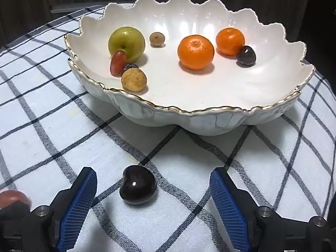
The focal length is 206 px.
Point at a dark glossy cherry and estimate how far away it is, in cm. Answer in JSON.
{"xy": [138, 184], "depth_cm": 13.2}
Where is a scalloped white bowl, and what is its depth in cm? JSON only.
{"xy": [216, 118], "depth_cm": 12.2}
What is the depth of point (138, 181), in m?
0.133
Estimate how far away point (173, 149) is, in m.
0.178
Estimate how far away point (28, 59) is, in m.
0.297
